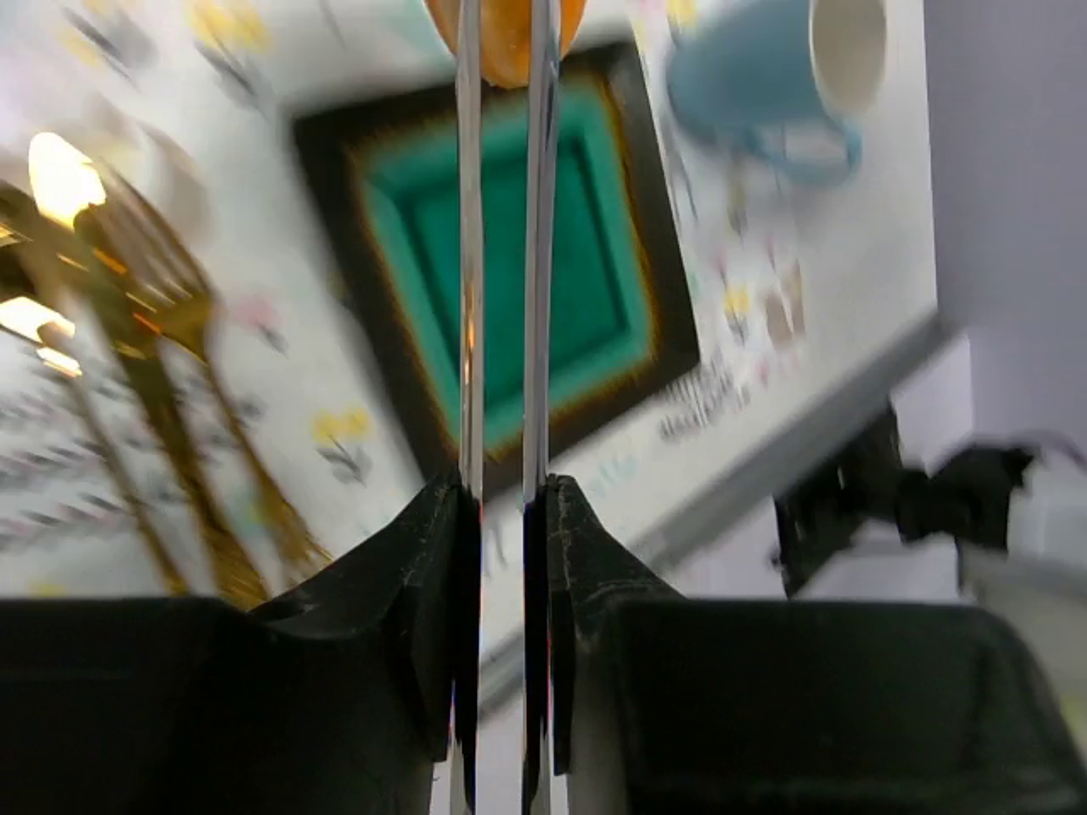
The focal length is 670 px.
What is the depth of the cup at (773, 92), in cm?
38.8
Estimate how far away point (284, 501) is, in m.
0.309
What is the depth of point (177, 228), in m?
0.266
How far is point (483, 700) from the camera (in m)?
0.399
